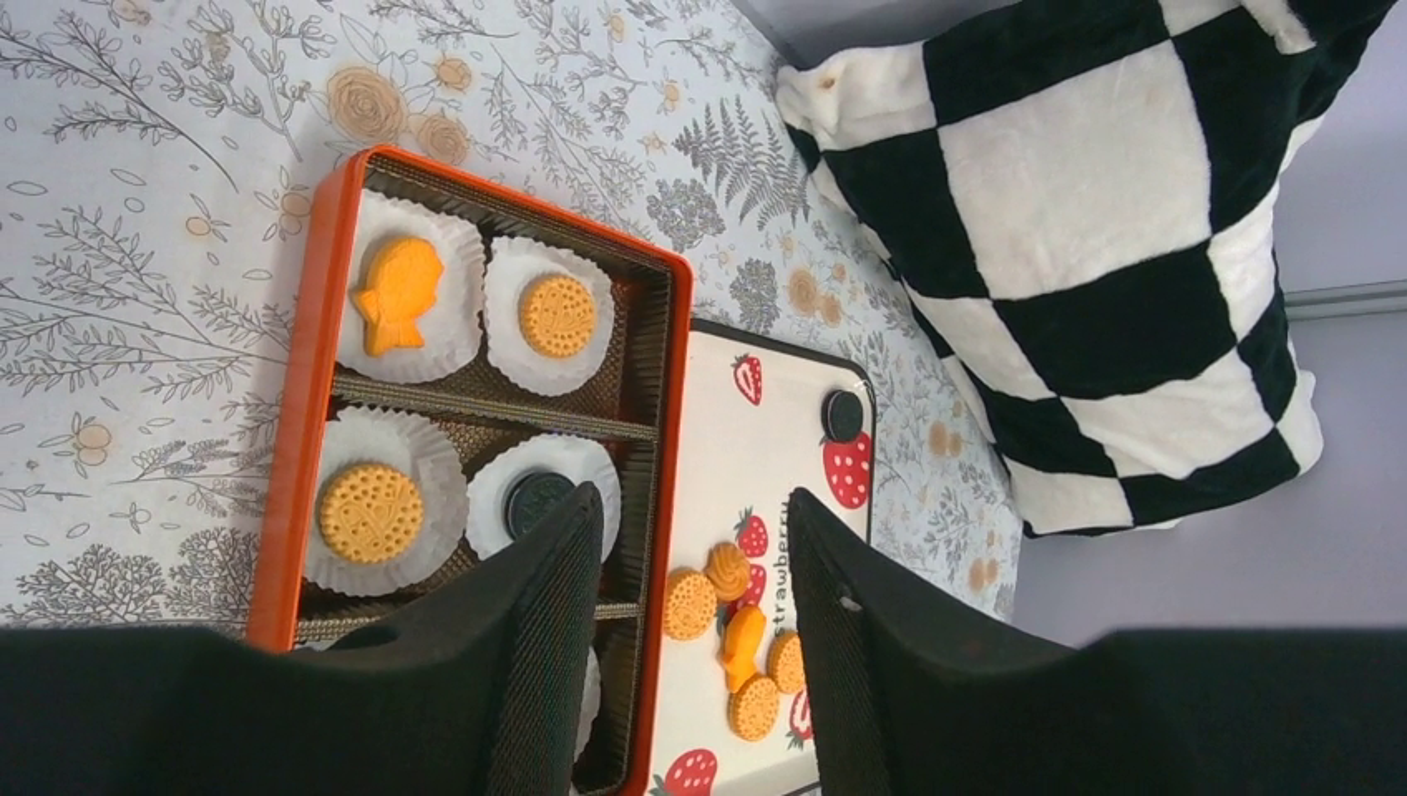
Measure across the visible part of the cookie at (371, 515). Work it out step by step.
Real size ≈ 4.7 cm
Edge pixels: (371, 465), (371, 563)
Size in pixels = 563 - 465 = 98 px
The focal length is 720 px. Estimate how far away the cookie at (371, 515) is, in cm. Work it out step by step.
Distance = focal length * real size / size in pixels = 720 * 4.7 / 98 = 34.5 cm
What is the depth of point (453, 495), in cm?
36.3
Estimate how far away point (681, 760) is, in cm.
49.1
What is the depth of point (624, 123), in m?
0.48
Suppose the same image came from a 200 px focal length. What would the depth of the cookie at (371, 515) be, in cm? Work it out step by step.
Distance = focal length * real size / size in pixels = 200 * 4.7 / 98 = 9.6 cm
